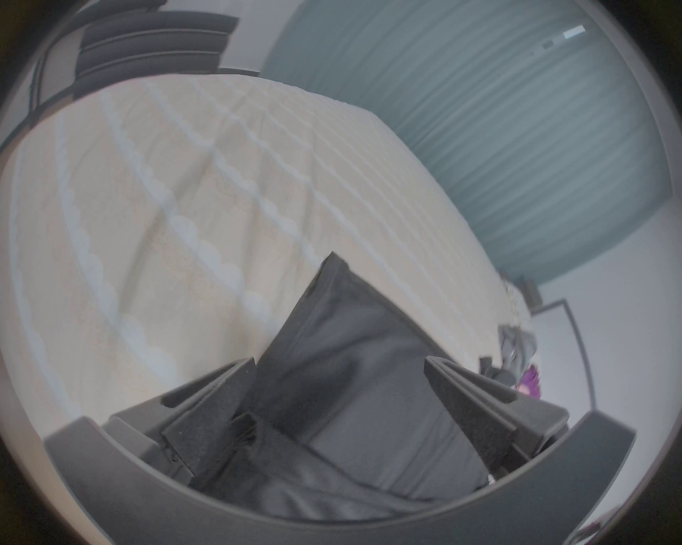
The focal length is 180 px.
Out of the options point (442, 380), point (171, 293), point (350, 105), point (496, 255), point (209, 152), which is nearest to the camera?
point (442, 380)

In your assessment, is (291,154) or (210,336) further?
(291,154)

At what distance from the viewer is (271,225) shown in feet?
0.544

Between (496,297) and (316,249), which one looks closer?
(316,249)

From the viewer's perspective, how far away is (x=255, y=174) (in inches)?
7.07

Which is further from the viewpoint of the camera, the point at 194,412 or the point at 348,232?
the point at 348,232

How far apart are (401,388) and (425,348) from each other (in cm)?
7.0

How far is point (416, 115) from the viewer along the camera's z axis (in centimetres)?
99.6

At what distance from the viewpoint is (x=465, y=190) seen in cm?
115.7

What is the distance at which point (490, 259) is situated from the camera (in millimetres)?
1395

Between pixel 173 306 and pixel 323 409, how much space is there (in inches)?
5.10

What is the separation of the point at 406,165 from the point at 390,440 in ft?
2.621

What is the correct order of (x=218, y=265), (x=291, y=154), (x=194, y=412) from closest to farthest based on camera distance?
(x=194, y=412) → (x=218, y=265) → (x=291, y=154)

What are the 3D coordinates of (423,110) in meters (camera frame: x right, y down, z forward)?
(0.578, -1.128, 0.948)

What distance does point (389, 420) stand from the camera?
14.7 cm

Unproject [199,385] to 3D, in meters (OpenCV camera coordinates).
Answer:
(-0.057, 0.046, 0.057)

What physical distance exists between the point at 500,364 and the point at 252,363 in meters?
0.686

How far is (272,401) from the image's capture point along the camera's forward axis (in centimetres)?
10.4

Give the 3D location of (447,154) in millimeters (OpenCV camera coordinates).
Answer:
(769, -852, 1067)

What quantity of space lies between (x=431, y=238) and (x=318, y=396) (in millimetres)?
417

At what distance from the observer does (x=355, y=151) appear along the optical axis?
0.377m

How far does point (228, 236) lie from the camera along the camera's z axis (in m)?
0.137

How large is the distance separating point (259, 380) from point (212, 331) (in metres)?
0.046
